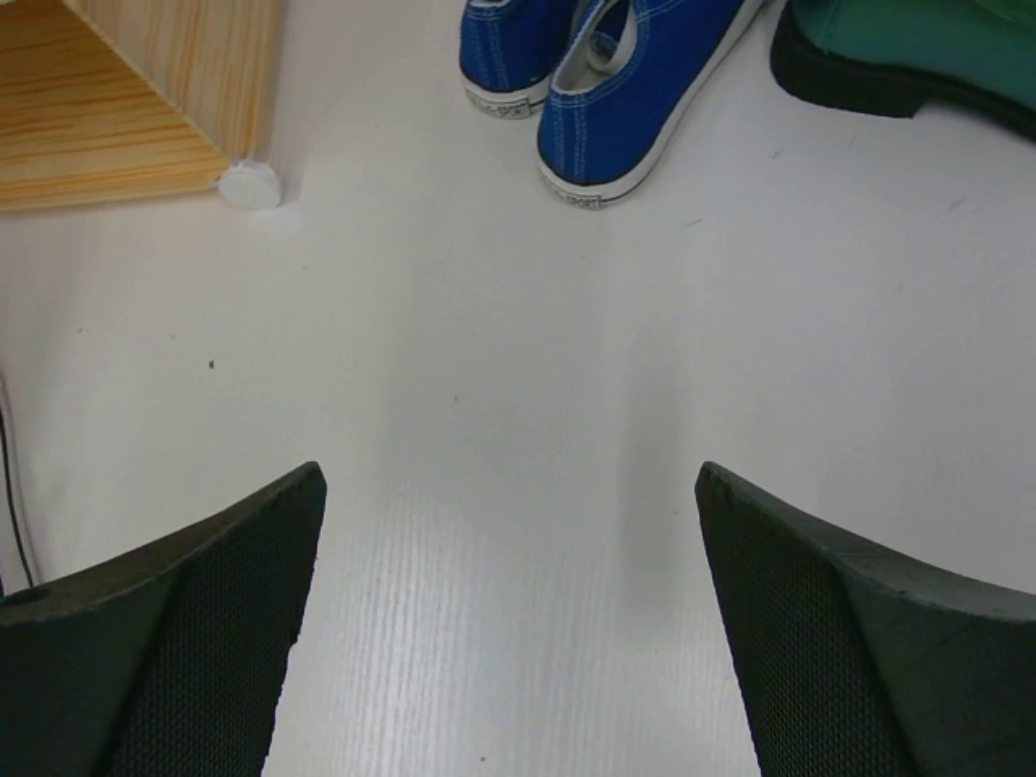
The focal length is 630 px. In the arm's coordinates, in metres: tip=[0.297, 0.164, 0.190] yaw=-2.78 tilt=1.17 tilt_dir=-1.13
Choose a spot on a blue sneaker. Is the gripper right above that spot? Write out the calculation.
Blue sneaker: pixel (612, 112)
Going straight down, the gripper lands at: (574, 534)
Gap right in the image: about 0.031 m
Gap up in the image: about 0.199 m
Image right, in the arm's axes = (cos(yaw), sin(yaw)) = (cos(-2.78), sin(-2.78)) = (-0.935, -0.354)
Image up, in the arm's axes = (-sin(yaw), cos(yaw)) = (0.354, -0.935)
Move = gap right * image right + gap up * image up = 0.031 * (-0.935, -0.354) + 0.199 * (0.354, -0.935) = (0.041, -0.197) m
New position = tip + move = (0.297, 0.164) + (0.041, -0.197) = (0.338, -0.033) m
Length of the move = sqrt(0.041^2 + (-0.197)^2) = 0.201 m
Lined up (within 0.02 m)? 0.201 >= 0.02, so no
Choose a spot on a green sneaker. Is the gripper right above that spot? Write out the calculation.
Green sneaker: pixel (883, 57)
Going straight down, the gripper lands at: (574, 534)
Gap right in the image: about 0.168 m
Gap up in the image: about 0.229 m
Image right, in the arm's axes = (cos(yaw), sin(yaw)) = (cos(-2.78), sin(-2.78)) = (-0.935, -0.354)
Image up, in the arm's axes = (-sin(yaw), cos(yaw)) = (0.354, -0.935)
Move = gap right * image right + gap up * image up = 0.168 * (-0.935, -0.354) + 0.229 * (0.354, -0.935) = (-0.076, -0.274) m
New position = tip + move = (0.297, 0.164) + (-0.076, -0.274) = (0.221, -0.110) m
Length of the move = sqrt((-0.076)^2 + (-0.274)^2) = 0.284 m
Lined up (within 0.02 m)? 0.284 >= 0.02, so no
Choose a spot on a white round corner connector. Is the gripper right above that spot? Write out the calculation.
White round corner connector: pixel (250, 185)
Going straight down, the gripper lands at: (574, 534)
Gap right in the image: about -0.187 m
Gap up in the image: about 0.209 m
Image right, in the arm's axes = (cos(yaw), sin(yaw)) = (cos(-2.78), sin(-2.78)) = (-0.935, -0.354)
Image up, in the arm's axes = (-sin(yaw), cos(yaw)) = (0.354, -0.935)
Move = gap right * image right + gap up * image up = -0.187 * (-0.935, -0.354) + 0.209 * (0.354, -0.935) = (0.249, -0.129) m
New position = tip + move = (0.297, 0.164) + (0.249, -0.129) = (0.546, 0.035) m
Length of the move = sqrt(0.249^2 + (-0.129)^2) = 0.280 m
Lined up (within 0.02 m)? 0.280 >= 0.02, so no
